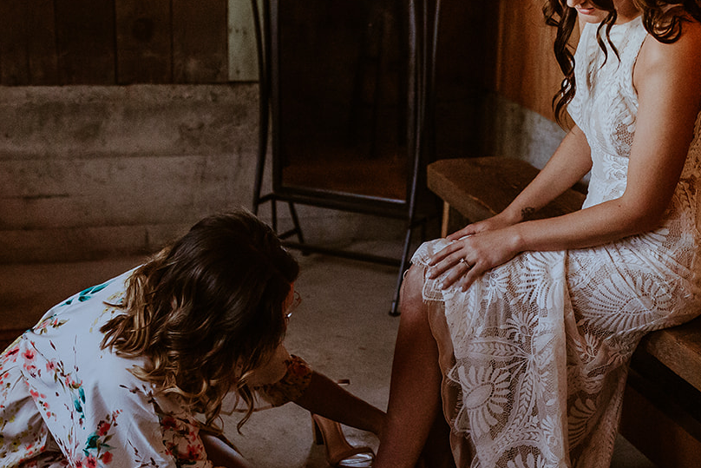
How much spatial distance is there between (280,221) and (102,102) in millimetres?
776

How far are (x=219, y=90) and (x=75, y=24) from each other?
53cm

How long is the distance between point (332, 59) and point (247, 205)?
0.79 m

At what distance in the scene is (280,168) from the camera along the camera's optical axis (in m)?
3.91

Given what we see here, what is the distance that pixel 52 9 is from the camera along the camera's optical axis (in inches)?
156

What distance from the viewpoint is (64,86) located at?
4.03 m

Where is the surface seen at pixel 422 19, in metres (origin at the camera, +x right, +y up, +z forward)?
(0.23, 0.68, 3.58)

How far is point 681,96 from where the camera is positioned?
200 cm

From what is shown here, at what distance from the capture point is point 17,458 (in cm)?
210

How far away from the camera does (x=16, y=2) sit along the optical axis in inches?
155

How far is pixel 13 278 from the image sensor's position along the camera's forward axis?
155 inches

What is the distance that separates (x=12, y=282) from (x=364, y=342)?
51.2 inches

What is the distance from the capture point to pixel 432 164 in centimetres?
322

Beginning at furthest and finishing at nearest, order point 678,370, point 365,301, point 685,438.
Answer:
point 365,301
point 685,438
point 678,370

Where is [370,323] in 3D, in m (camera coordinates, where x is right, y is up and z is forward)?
(0.07, -0.29, 3.53)

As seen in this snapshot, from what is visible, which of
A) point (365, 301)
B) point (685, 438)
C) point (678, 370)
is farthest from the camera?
point (365, 301)

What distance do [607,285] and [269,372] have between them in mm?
720

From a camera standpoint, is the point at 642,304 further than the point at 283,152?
No

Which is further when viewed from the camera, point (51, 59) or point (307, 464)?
point (51, 59)

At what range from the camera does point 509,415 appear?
6.92 feet

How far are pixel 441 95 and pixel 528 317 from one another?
2211mm

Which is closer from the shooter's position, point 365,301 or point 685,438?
point 685,438

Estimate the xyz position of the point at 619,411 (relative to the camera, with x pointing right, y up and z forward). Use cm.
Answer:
(56, -37, 223)
